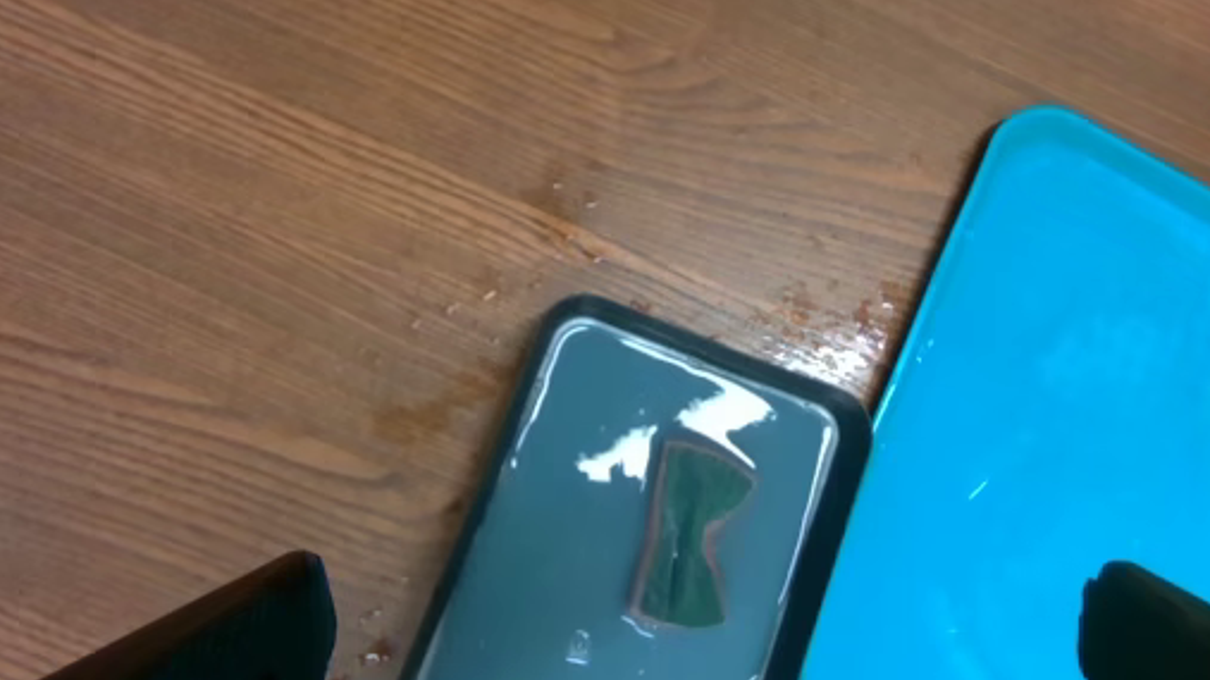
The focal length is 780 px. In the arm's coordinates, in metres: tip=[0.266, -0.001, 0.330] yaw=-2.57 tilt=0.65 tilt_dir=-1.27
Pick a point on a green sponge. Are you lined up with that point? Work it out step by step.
Green sponge: pixel (702, 478)
Going straight down, the gripper lands at: (579, 483)
Offset right in the picture ~ 0.067 m
Offset up in the picture ~ 0.004 m
Picture right, in the arm's axes = (cos(yaw), sin(yaw)) = (cos(-2.57), sin(-2.57)) = (-0.841, -0.541)
Picture up, in the arm's axes = (-sin(yaw), cos(yaw)) = (0.541, -0.841)
Move = offset right * picture right + offset up * picture up = 0.067 * (-0.841, -0.541) + 0.004 * (0.541, -0.841) = (-0.054, -0.040) m
Target = tip + move = (0.266, -0.001) + (-0.054, -0.040) = (0.212, -0.041) m
Length of the move = sqrt((-0.054)**2 + (-0.040)**2) = 0.067 m
Lined up (within 0.02 m)? 0.067 >= 0.02, so no
